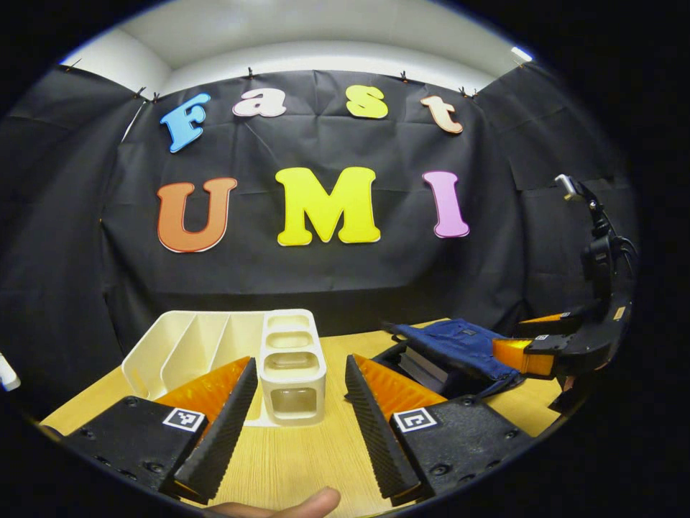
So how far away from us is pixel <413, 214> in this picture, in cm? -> Approx. 77.5 cm
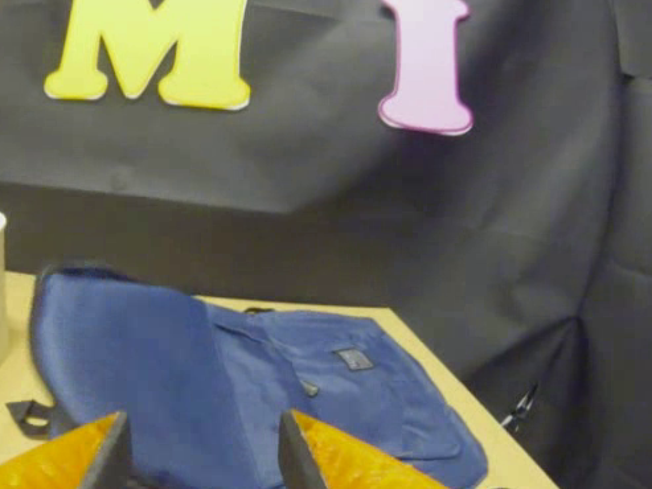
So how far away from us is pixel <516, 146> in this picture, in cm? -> Approx. 73.5 cm
